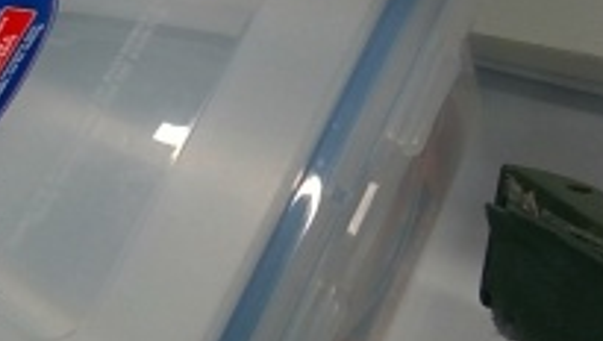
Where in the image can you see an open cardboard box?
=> not in this picture
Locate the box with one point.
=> 148,177
